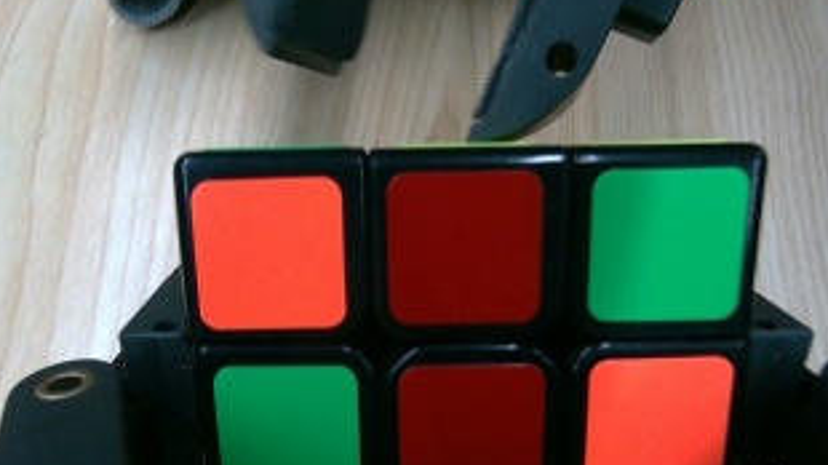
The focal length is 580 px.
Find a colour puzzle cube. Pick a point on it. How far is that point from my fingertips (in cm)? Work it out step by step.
Where the fingertips would meet: at (447, 293), depth ≈ 11.2 cm
Colour puzzle cube: at (468, 305), depth ≈ 5.2 cm
Ahead = object depth − fingertip depth = 5.2 − 11.2 = -6.0 cm
Right of the fingertips ≈ -0.3 cm
Down from the fingertips ≈ 0.0 cm
Straight-line distance = √(ahead² + right² + down²) = √((-6.0)² + (-0.3)² + 0.0²) = 6.0 cm
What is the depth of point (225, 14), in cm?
17.5
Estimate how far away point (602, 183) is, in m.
0.05
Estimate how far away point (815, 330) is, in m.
0.12
